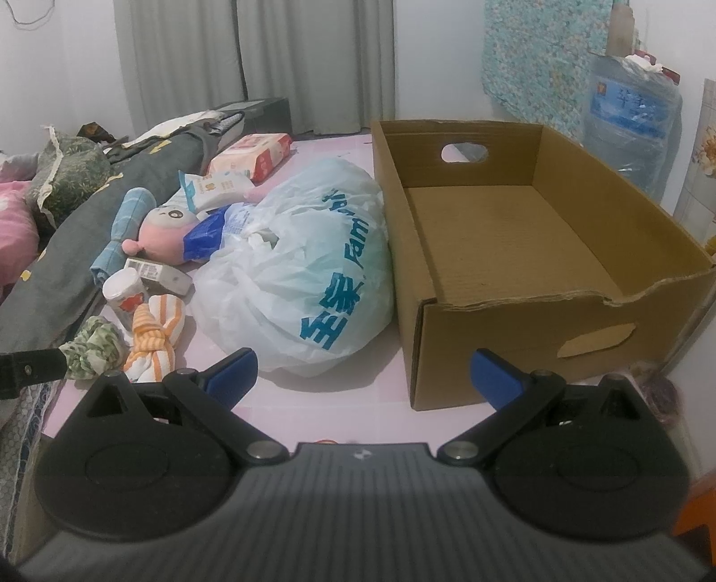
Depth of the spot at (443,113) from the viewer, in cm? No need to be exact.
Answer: 189 centimetres.
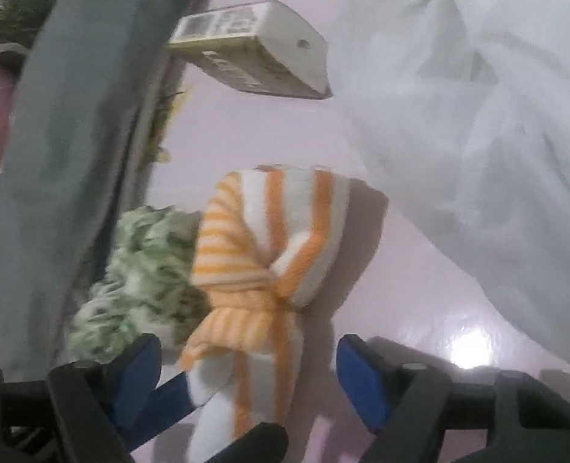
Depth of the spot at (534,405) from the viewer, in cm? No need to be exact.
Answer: 8 centimetres.
